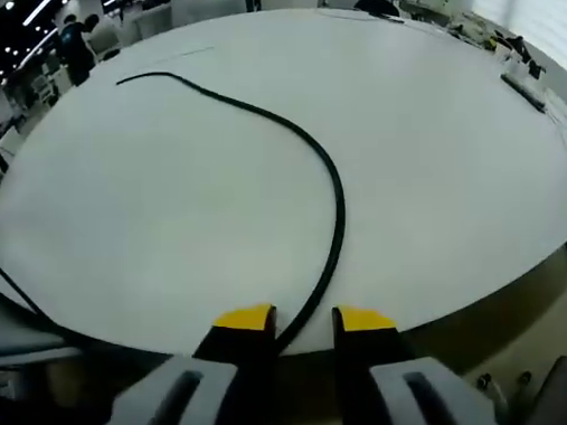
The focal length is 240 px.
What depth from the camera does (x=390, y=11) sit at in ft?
2.738

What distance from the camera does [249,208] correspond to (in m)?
0.164

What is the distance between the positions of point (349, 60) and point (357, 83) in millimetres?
93

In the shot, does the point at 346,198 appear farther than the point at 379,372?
Yes

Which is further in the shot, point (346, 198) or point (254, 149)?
point (254, 149)

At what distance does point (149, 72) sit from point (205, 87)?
25.6cm

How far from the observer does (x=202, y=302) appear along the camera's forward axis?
12.9 cm

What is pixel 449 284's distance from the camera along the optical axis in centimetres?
11.8

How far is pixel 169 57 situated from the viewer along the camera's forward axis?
0.438 metres

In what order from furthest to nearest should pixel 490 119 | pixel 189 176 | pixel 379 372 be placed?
pixel 490 119 > pixel 189 176 > pixel 379 372

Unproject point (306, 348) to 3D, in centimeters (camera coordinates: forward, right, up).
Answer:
(11.1, 1.1, -7.3)

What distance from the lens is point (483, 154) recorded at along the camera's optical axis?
0.179 metres

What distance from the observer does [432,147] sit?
0.616 ft

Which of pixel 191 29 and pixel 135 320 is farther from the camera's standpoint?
pixel 191 29

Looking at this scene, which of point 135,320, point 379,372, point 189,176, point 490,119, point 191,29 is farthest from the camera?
point 191,29

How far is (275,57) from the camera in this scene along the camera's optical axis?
335 mm

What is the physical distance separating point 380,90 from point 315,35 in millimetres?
303

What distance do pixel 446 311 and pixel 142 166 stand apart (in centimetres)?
28.0

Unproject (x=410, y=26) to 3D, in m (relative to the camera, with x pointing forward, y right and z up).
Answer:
(0.578, 0.456, 0.700)

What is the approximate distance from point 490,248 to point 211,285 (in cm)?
19.9

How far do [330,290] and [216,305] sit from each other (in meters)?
0.067

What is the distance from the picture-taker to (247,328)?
8.7 centimetres

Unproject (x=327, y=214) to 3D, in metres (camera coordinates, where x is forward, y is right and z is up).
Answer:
(0.157, 0.029, -0.001)
